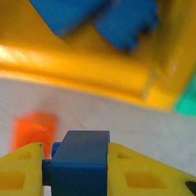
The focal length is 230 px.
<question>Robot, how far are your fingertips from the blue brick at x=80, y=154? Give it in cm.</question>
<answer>I estimate 1.5 cm.</answer>
